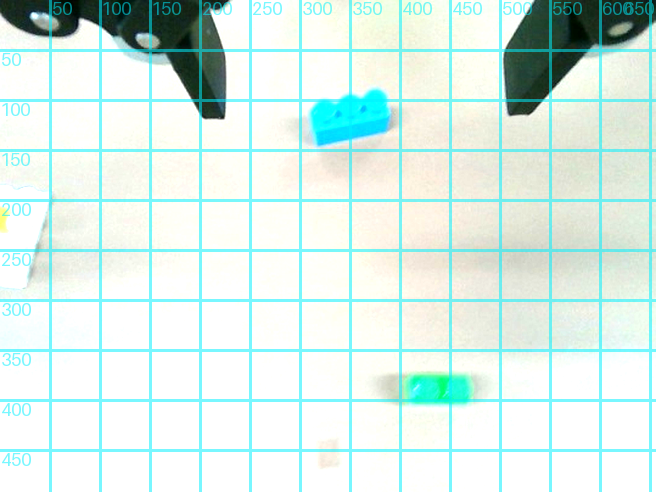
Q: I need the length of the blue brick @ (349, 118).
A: 98 mm
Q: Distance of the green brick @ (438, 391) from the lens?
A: 482 mm
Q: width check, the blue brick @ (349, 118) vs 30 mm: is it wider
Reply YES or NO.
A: YES
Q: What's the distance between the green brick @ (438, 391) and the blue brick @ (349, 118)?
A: 339 mm
